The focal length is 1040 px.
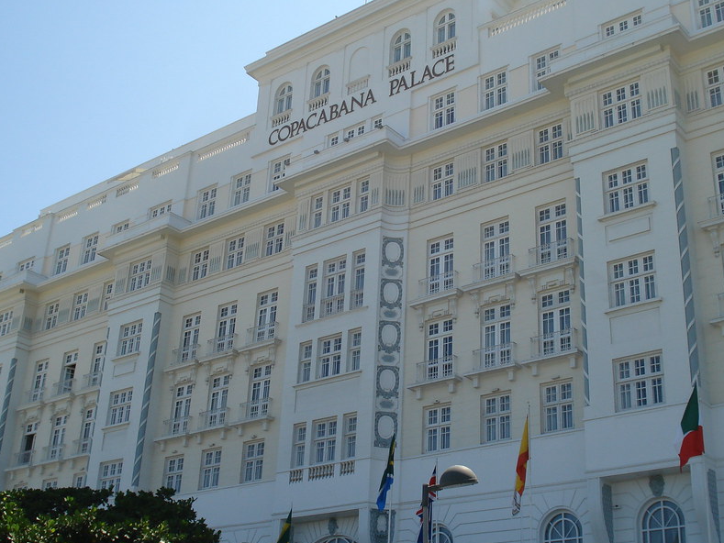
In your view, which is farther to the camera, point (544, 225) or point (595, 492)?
point (544, 225)

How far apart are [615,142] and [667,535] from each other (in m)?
12.6

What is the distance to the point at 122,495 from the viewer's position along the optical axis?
102 feet

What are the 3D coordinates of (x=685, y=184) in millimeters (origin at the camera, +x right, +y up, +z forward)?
(10255, 2744, 32502)

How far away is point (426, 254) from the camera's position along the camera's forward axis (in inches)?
1523

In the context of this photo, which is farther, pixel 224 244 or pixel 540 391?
pixel 224 244

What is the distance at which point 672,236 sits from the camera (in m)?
31.5

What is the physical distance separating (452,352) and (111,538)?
13.5 metres

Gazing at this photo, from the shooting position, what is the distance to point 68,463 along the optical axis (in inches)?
1872

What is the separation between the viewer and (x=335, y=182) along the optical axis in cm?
4182

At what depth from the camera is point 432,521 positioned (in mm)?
34110

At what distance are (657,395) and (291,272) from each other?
17.4 m

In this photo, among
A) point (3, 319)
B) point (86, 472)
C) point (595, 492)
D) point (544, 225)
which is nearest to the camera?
point (595, 492)

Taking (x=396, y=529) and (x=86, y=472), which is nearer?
(x=396, y=529)

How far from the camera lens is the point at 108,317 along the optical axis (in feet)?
160

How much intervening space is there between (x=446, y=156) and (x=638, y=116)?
8.27m

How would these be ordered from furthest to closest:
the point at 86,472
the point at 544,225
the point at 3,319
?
the point at 3,319
the point at 86,472
the point at 544,225

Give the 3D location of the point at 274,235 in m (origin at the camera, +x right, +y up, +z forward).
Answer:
(-3.75, 1.56, 44.65)

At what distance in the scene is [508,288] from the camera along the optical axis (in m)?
35.5

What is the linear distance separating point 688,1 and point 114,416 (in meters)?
29.3

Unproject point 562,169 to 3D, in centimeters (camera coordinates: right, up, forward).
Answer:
(699, 356, 3582)

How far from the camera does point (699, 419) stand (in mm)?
28380

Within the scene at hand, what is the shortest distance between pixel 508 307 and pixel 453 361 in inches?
105
